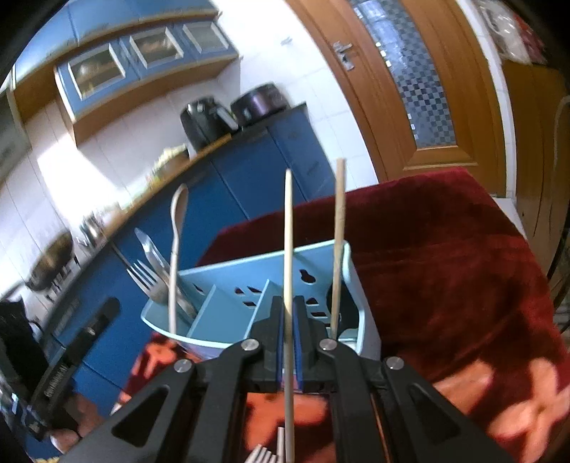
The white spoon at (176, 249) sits 0.210m from the camera.
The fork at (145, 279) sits 0.192m from the camera.
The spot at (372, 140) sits 1.098m from the camera.
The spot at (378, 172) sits 1.234m from the camera.
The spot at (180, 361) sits 0.066m from the camera.
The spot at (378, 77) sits 0.801m from the camera.
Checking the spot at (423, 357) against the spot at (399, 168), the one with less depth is the spot at (423, 357).
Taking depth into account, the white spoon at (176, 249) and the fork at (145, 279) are 0.047m apart.
